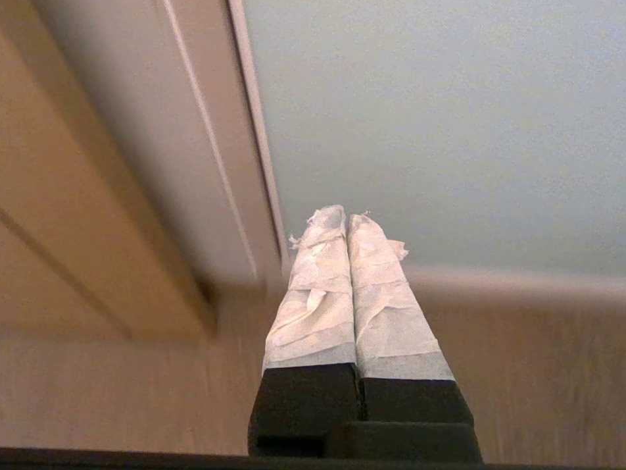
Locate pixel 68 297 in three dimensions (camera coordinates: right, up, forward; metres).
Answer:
(-0.391, -0.099, 0.668)

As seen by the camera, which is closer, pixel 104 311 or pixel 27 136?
pixel 27 136

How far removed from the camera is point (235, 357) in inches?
30.02

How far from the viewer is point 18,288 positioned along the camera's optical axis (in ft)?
2.159

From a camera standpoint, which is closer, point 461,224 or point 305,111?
point 305,111

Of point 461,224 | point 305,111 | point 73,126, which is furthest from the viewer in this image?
point 461,224

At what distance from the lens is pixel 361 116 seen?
19.85 inches

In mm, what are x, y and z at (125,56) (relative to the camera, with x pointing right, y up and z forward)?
(-188, 179, 425)

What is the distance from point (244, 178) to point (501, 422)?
0.559 metres

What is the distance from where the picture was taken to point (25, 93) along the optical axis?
1.119 feet

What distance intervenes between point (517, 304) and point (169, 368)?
648mm

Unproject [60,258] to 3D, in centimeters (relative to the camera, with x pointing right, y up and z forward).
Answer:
(-34.0, -3.2, 56.4)

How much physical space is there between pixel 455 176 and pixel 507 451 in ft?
1.449

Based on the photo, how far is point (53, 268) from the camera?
0.592 m

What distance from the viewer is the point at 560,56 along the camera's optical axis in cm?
42.3

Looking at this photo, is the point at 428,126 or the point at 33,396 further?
the point at 33,396

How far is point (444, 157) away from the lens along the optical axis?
54.8cm

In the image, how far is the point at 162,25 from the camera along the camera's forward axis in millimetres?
396

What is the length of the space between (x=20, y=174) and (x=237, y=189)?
26.3 cm

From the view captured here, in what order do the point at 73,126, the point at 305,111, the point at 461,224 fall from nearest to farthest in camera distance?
the point at 73,126 → the point at 305,111 → the point at 461,224

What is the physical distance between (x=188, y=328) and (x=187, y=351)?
0.058 meters

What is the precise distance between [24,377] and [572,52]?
0.957 meters

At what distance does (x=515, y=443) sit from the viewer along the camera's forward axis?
0.672m
